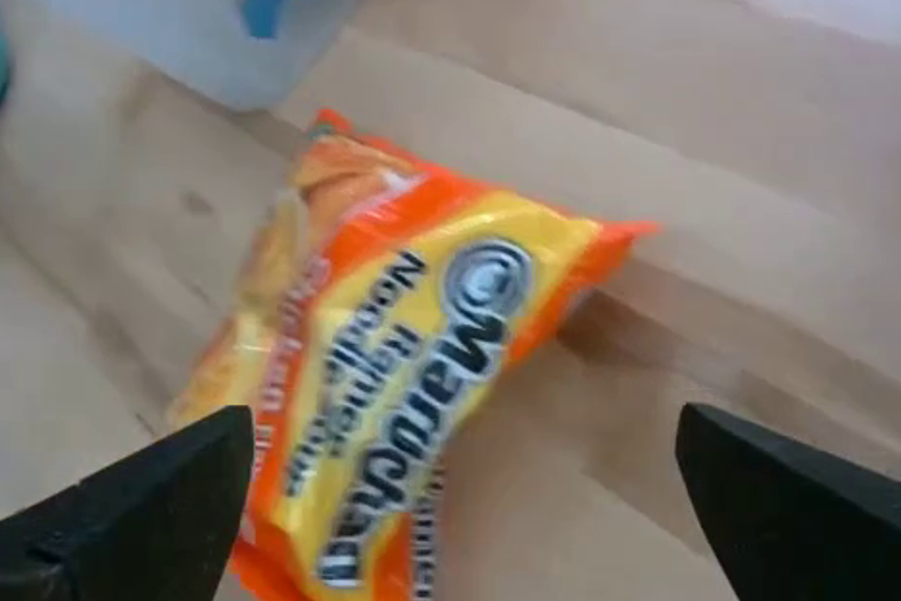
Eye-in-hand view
Prompt: Is the packet at (417,271) right of the gripper or left of it?
Response: left

Prompt: In the direction the gripper is pointing, how far off is the packet at (417,271)? (in cm) No need to be exact.
Response: 5

